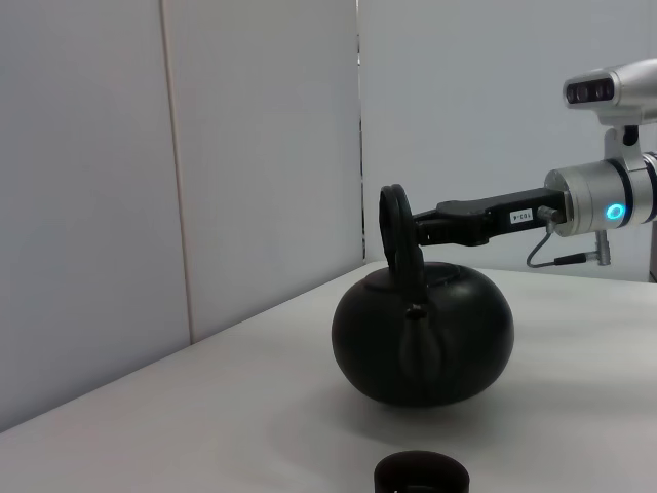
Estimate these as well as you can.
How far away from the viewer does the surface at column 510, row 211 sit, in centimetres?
The surface at column 510, row 211 has a depth from the camera of 45.7 cm.

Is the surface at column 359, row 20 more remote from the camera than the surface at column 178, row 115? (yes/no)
yes

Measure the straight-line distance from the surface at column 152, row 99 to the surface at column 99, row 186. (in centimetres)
The segment joining the surface at column 152, row 99 and the surface at column 99, row 186 has a length of 9.9 cm.

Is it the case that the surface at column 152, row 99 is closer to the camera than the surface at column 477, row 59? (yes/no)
yes

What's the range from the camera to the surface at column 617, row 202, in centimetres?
The distance from the camera to the surface at column 617, row 202 is 45.1 cm.

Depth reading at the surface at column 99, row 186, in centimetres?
Along the camera's viewing axis, the surface at column 99, row 186 is 52.2 cm out.

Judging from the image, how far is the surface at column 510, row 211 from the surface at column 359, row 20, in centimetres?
Between the surface at column 510, row 211 and the surface at column 359, row 20, the distance is 53.3 cm.

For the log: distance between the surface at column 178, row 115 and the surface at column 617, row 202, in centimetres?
As the crow flies, the surface at column 178, row 115 to the surface at column 617, row 202 is 38.7 cm.

